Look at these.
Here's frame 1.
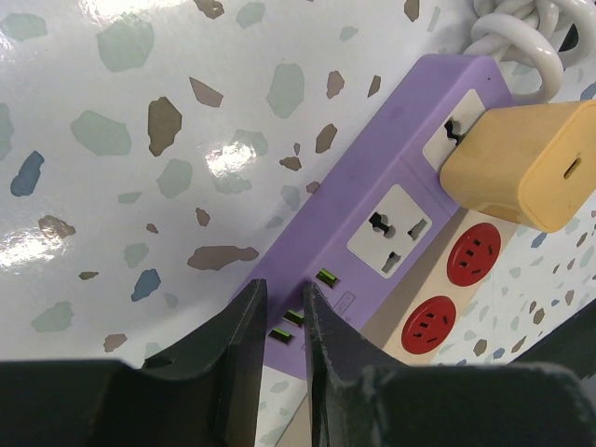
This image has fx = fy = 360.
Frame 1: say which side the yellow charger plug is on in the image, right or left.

right

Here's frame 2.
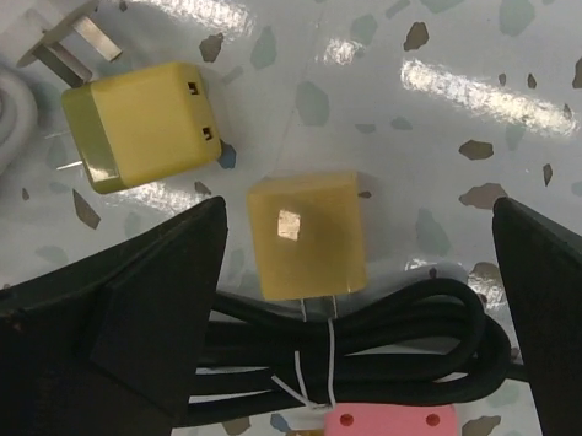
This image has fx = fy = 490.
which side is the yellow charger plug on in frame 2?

left

